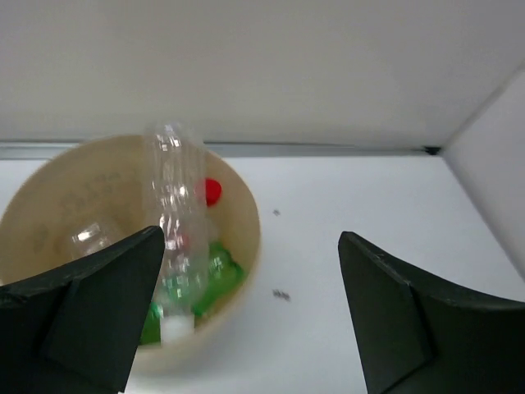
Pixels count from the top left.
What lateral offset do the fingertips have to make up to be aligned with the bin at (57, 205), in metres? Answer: Close to 0.220 metres left.
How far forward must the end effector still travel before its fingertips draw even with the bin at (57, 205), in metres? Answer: Close to 0.134 metres.
